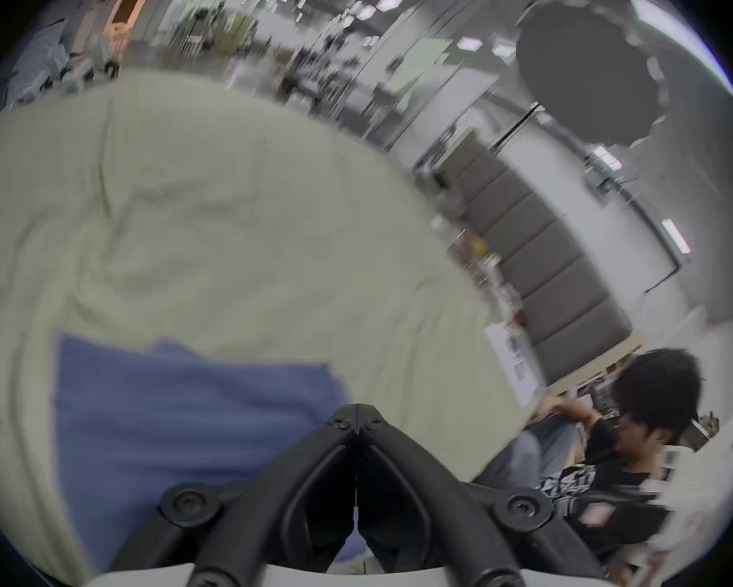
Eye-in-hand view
Of pixel [282, 335] and pixel [443, 180], which has the smaller depth?
That's pixel [282, 335].

How far is pixel [202, 211] away from pixel [287, 201]?
Close to 126 mm.

How far away does pixel [398, 413] sit from the point where this was shot?
234 mm or so.

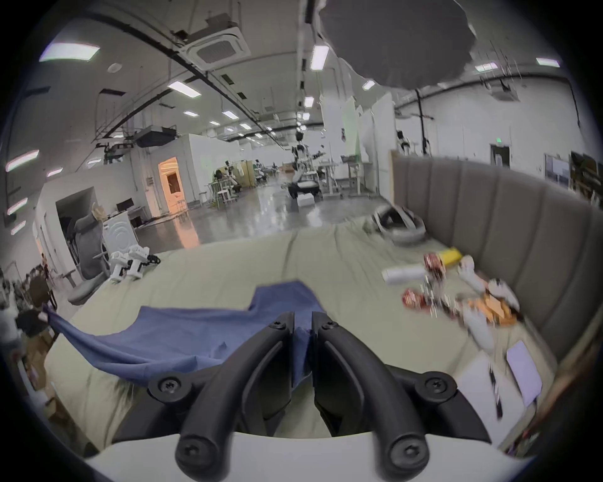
Of pixel [327, 305] and pixel [401, 148], which has the smaller depth?
That's pixel [327, 305].

How far is pixel [433, 316] away from pixel [346, 182]?
Close to 5523 mm.

How far away does pixel [433, 316] sit from the point where this was shot?
332 mm or so.

